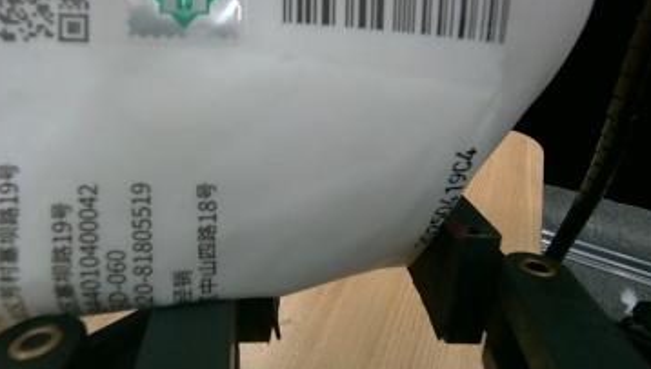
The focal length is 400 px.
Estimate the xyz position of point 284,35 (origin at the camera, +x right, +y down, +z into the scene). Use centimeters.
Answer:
(-0.6, -2.1, 5.4)

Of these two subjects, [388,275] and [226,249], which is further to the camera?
[388,275]

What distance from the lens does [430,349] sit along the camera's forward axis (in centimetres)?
18.0

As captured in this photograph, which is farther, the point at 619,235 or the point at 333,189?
the point at 619,235

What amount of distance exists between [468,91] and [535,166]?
270mm

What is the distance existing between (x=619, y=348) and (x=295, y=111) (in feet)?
0.180

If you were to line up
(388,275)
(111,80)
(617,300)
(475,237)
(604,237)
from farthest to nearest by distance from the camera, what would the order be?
(604,237) → (617,300) → (388,275) → (475,237) → (111,80)

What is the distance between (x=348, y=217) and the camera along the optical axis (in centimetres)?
6.4

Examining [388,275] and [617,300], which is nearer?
[388,275]

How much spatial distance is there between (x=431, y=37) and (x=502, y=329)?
5.3 cm

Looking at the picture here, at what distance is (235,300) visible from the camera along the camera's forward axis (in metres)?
0.064

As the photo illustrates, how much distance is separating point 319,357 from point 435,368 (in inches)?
2.00

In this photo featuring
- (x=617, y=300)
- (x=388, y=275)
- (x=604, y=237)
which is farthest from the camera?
(x=604, y=237)

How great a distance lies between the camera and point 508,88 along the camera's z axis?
0.208 feet

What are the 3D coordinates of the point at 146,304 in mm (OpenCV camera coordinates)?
(-29, 19, 62)

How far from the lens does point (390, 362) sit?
0.175 m

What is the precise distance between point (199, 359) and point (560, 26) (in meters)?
0.072

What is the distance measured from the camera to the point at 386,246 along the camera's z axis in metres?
0.071

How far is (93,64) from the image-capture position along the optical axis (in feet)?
0.165

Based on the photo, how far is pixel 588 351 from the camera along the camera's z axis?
5.5 cm

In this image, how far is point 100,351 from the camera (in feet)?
0.192

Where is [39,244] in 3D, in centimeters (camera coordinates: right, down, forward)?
(-4.1, 0.9, 5.5)

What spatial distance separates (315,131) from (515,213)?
0.233 meters
